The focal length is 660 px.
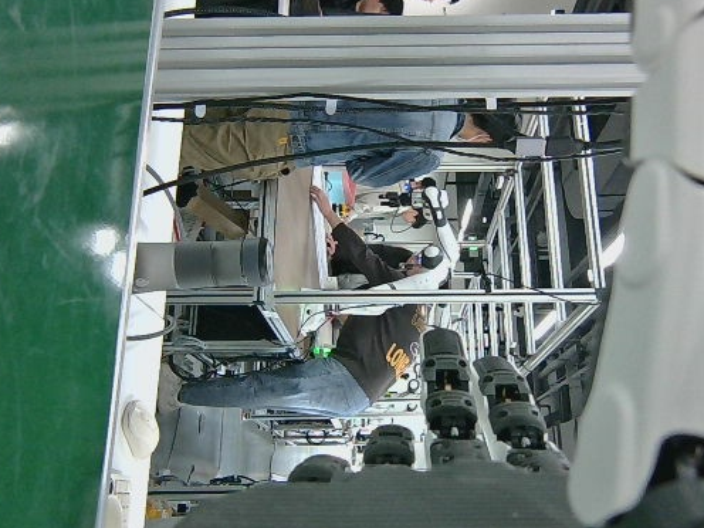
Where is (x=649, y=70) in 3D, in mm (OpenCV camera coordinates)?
(47, -30, 102)

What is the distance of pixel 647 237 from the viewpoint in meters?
0.079

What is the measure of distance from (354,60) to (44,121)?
0.325 metres

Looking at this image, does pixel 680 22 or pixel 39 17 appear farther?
pixel 39 17

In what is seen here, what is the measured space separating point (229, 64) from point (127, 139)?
0.223 m

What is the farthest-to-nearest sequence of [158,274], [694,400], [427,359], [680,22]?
[158,274] > [427,359] > [680,22] > [694,400]

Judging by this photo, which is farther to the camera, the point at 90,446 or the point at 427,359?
the point at 90,446

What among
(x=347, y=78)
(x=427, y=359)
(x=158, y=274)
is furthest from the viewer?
(x=158, y=274)

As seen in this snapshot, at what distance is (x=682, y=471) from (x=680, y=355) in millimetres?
13

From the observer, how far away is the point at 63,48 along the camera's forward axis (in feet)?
0.847

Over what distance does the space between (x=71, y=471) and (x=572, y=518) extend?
0.749ft

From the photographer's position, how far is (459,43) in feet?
1.729

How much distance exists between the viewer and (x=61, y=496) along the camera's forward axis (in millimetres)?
251

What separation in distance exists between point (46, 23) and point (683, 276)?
24.2 cm

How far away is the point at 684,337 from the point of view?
0.072 m

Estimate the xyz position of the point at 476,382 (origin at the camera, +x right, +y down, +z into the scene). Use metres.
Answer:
(0.046, 0.044, 0.240)

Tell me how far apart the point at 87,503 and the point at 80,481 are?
13mm

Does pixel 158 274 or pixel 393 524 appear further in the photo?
pixel 158 274

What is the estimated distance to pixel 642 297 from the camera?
0.077m

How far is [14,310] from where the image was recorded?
0.220 m

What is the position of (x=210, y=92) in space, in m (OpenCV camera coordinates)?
(-0.112, -0.136, 0.540)

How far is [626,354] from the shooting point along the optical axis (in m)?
0.077

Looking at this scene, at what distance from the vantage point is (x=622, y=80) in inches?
20.43
